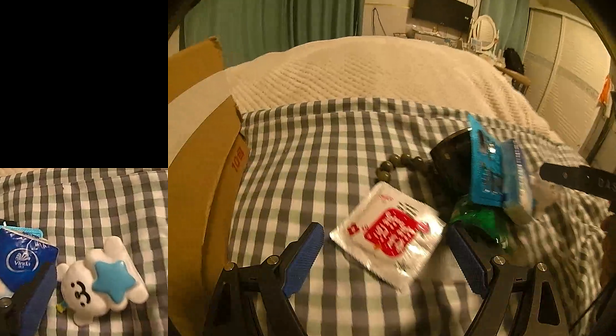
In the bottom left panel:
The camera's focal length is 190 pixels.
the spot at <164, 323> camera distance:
13 centimeters
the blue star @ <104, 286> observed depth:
12 centimeters
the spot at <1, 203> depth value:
22 centimeters
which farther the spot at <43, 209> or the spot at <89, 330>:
the spot at <43, 209>
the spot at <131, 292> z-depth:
12 centimeters
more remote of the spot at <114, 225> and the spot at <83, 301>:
the spot at <114, 225>
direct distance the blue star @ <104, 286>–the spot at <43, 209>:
12 centimeters
